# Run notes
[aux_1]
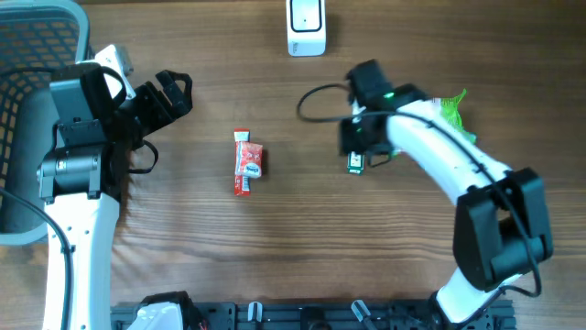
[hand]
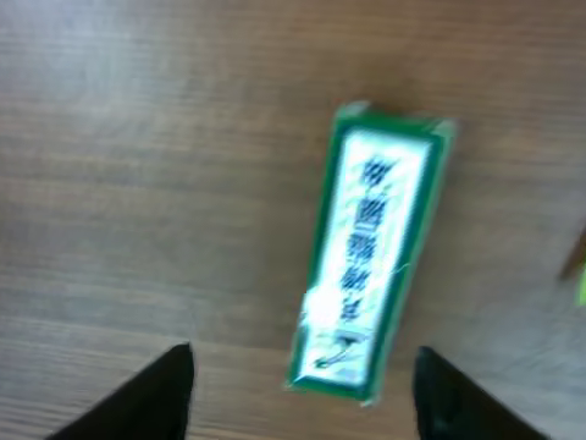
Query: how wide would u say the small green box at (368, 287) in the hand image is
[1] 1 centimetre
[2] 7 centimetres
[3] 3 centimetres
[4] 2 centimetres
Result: 3
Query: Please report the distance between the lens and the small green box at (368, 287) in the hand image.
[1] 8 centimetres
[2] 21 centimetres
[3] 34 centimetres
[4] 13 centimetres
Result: 4
